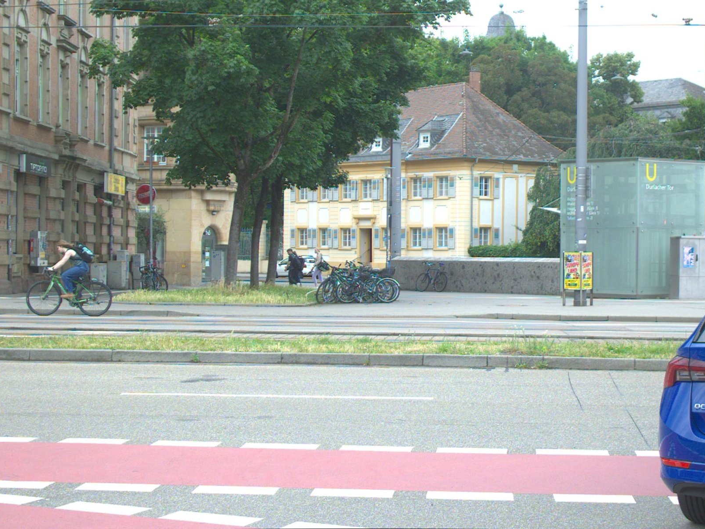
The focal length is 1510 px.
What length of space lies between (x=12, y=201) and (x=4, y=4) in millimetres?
5204

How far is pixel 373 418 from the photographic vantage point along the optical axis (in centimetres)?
1253

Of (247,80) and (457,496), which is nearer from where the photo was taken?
(457,496)

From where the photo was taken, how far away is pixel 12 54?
40431mm

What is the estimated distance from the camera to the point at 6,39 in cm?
3992

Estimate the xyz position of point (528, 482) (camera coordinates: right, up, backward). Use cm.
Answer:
(111, -136, -952)

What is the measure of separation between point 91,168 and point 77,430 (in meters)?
38.5

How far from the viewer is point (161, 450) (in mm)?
10767

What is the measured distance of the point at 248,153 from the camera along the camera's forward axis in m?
39.3

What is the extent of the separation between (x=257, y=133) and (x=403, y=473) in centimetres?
2911

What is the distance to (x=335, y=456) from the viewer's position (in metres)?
10.5

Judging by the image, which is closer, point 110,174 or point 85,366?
point 85,366

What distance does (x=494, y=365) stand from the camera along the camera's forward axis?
55.2ft

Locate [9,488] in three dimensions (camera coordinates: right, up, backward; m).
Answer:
(-2.08, -1.35, -9.16)

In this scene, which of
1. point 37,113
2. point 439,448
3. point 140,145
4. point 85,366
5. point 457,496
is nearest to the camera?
point 457,496

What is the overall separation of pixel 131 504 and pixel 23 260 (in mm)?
33659

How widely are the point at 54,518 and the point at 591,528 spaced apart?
9.52 feet

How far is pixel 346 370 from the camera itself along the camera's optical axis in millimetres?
16620

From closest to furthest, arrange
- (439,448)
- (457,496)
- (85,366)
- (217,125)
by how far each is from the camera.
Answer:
(457,496) < (439,448) < (85,366) < (217,125)

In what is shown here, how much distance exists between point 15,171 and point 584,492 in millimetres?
33221

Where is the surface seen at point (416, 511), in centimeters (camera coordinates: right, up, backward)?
(36, -139, -854)

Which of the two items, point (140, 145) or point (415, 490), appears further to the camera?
point (140, 145)

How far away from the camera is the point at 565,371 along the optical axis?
16625 millimetres
